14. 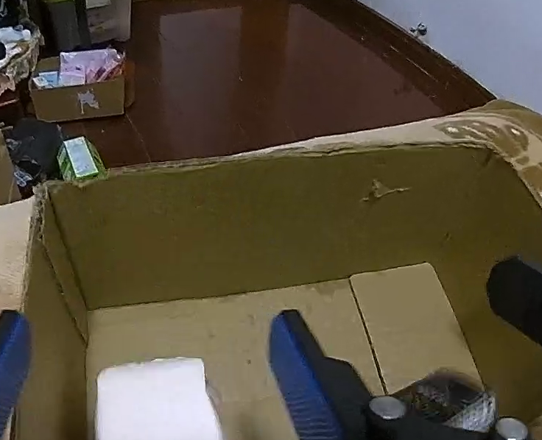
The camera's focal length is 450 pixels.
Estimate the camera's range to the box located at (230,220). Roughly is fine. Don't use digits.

Twenty-three centimetres

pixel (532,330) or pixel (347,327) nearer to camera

Pixel (532,330)

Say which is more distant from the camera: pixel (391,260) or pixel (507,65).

Pixel (507,65)

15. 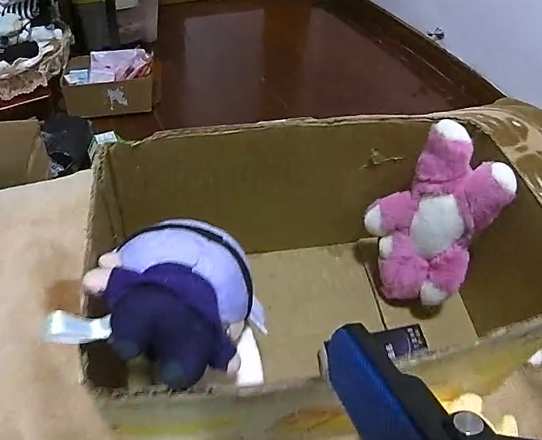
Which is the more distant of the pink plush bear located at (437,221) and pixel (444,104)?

Pixel (444,104)

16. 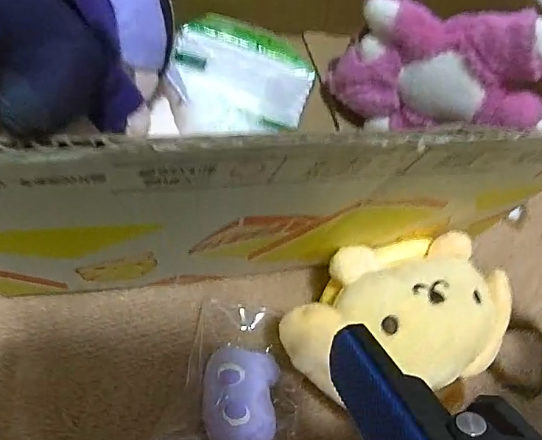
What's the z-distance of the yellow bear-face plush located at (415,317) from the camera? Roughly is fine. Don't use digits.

Sixteen centimetres

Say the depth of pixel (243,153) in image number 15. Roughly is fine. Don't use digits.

Twenty-five centimetres

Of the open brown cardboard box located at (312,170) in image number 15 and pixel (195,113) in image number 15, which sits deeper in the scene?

Pixel (195,113) in image number 15

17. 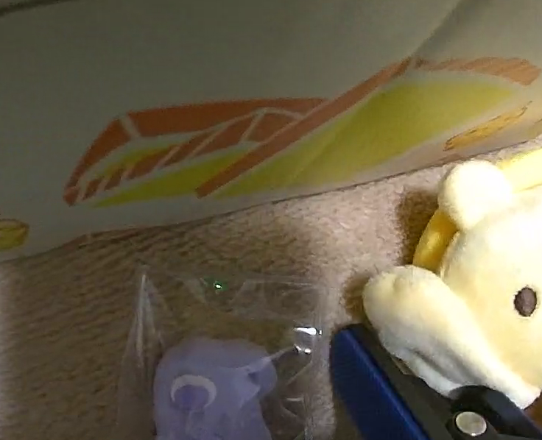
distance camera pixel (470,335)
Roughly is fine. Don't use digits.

Nine centimetres

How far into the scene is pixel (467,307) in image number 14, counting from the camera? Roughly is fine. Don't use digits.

Twenty-seven centimetres

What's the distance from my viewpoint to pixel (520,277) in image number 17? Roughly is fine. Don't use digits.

Nine centimetres

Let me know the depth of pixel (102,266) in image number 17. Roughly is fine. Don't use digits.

Nine centimetres

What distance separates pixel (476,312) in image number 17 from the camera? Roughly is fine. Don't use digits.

Nine centimetres

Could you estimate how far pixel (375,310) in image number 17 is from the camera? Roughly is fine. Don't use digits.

Ten centimetres

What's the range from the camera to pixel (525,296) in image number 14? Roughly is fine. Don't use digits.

Eleven centimetres

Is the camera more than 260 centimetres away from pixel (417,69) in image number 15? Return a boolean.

False

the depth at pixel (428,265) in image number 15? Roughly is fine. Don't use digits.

Twenty-seven centimetres

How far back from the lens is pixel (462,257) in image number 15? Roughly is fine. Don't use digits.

Twenty-six centimetres

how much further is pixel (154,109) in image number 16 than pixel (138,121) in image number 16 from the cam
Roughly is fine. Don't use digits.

Three centimetres

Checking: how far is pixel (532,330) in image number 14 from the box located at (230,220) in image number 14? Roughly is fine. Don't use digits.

Fifteen centimetres

